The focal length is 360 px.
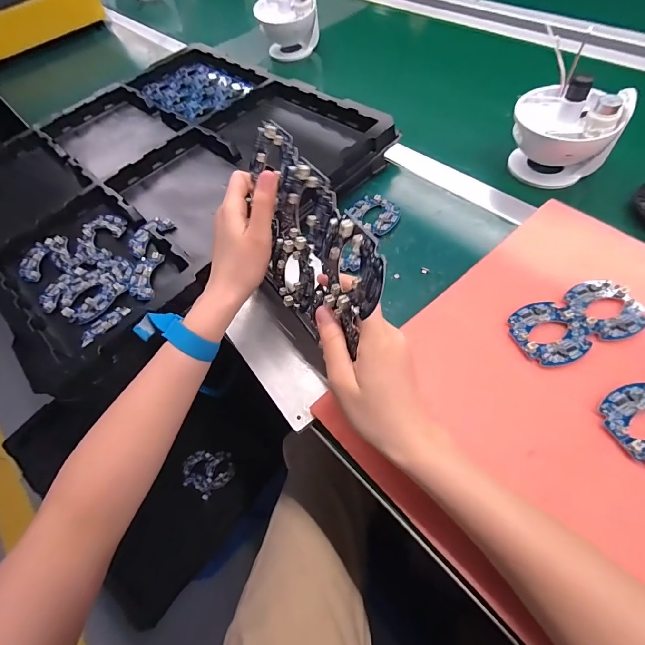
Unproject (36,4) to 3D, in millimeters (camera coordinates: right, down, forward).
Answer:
(-661, -735, 833)

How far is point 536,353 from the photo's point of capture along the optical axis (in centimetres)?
34.1

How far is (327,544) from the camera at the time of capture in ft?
1.549

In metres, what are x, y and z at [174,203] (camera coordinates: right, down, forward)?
(-0.231, -0.185, 0.563)

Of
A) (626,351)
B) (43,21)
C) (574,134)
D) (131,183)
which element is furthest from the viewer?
(43,21)

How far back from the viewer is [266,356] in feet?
1.267

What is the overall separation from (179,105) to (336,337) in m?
0.579

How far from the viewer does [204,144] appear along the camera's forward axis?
56.4 centimetres

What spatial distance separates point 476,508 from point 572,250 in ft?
1.011

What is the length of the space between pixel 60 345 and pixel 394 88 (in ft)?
3.247

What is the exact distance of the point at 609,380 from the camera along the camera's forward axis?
31.9 cm

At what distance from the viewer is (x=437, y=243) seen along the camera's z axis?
1.461ft

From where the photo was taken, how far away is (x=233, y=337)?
15.28 inches

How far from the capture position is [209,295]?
1.100 ft

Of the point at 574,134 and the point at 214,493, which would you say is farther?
the point at 214,493

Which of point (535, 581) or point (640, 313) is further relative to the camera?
point (640, 313)

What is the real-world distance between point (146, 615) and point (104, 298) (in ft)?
1.796

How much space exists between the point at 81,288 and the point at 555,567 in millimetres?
506

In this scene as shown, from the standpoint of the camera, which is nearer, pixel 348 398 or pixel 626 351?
pixel 348 398

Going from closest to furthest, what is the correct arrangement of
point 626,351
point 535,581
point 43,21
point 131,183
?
point 535,581 < point 626,351 < point 131,183 < point 43,21

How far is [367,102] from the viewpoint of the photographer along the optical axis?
99.7cm

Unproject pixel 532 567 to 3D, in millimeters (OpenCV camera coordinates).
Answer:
(126, 147, 216)

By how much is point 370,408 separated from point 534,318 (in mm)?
214
